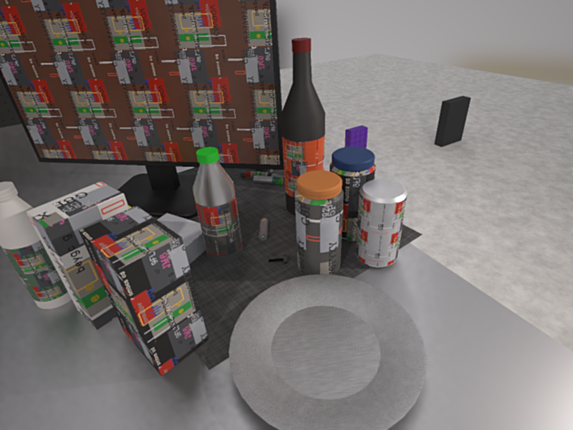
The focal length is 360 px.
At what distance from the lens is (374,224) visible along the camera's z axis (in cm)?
50.4

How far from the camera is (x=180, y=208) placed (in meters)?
0.70

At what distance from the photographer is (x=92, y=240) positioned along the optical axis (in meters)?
0.36

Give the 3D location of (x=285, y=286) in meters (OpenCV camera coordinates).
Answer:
(-0.002, 0.101, 0.502)

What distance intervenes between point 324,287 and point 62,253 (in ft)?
1.08

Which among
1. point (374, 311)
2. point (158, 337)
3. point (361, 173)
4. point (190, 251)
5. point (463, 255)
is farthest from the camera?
point (463, 255)

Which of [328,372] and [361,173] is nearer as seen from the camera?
[328,372]

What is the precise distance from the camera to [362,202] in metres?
0.51

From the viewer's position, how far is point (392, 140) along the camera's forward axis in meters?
2.82

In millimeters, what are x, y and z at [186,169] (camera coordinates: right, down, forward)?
(-249, -113, 885)

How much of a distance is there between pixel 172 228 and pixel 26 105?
16.37 inches

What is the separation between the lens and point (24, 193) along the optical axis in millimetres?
820

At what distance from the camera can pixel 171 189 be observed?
76.8 cm

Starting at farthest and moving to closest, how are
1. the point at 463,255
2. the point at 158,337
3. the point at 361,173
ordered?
the point at 463,255, the point at 361,173, the point at 158,337

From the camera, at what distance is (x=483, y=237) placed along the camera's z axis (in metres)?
1.73

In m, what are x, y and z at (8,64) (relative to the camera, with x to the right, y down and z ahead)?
(-0.519, -0.281, 0.662)

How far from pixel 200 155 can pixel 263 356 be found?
0.903ft

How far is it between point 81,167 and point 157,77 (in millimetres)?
447

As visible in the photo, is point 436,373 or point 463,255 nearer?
point 436,373

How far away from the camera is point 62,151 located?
0.75 metres

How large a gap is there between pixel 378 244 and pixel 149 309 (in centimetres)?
32.1

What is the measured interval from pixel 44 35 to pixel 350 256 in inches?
25.66

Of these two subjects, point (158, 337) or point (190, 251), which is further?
point (190, 251)
